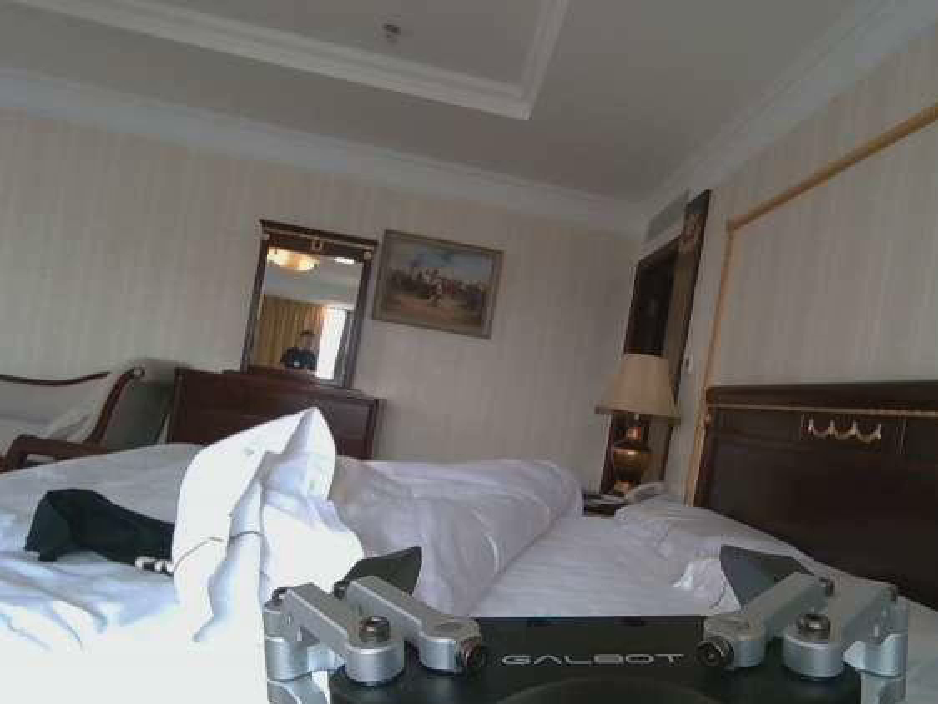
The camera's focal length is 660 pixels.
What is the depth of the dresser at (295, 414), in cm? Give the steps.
True span ≈ 116.0 cm
Edges: (173, 404), (376, 421)
Apparent span = √((376 - 173)² + (421 - 404)²) = 204 px
Depth = focal length × true span / apparent span = 660 × 116.0 / 204 = 375.3 cm
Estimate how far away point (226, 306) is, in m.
4.266
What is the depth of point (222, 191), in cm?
425.0
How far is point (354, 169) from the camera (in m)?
4.371
